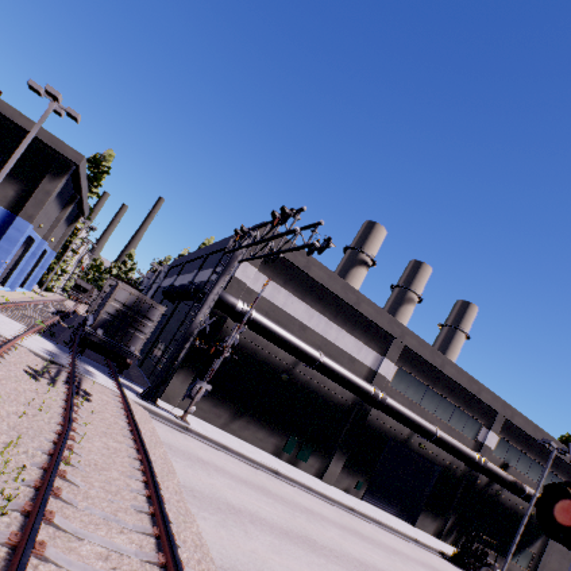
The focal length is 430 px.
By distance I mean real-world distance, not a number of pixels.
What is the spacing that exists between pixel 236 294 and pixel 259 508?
40.1 ft

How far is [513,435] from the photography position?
105 ft

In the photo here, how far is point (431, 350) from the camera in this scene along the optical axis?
2849 cm

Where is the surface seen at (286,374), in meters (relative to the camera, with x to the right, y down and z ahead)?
(0.06, 5.25, 24.53)

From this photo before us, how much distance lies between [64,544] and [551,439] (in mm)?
37628

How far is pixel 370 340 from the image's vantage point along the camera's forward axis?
88.3 ft

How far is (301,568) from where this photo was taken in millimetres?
9754

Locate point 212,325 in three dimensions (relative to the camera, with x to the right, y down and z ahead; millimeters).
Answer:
(-3861, 2246, 22606)

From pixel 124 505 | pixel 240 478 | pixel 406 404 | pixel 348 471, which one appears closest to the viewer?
pixel 124 505

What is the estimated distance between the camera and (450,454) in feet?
92.1

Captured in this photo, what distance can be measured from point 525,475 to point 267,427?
22.4 metres

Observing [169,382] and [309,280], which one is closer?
[169,382]

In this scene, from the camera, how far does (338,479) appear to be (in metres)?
25.8

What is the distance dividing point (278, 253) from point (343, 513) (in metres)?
13.1

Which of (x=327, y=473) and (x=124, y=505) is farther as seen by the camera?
(x=327, y=473)

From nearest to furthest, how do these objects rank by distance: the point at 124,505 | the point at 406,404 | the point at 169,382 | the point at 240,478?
the point at 124,505
the point at 240,478
the point at 169,382
the point at 406,404

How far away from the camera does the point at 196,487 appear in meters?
11.4

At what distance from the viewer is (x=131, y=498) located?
8.10 m

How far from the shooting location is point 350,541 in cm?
1512

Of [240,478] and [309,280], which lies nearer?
[240,478]

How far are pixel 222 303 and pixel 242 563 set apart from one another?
1446 centimetres

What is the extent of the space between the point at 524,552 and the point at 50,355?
122 ft

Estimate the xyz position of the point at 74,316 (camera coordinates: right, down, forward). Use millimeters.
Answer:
(-23037, 3613, 46644)
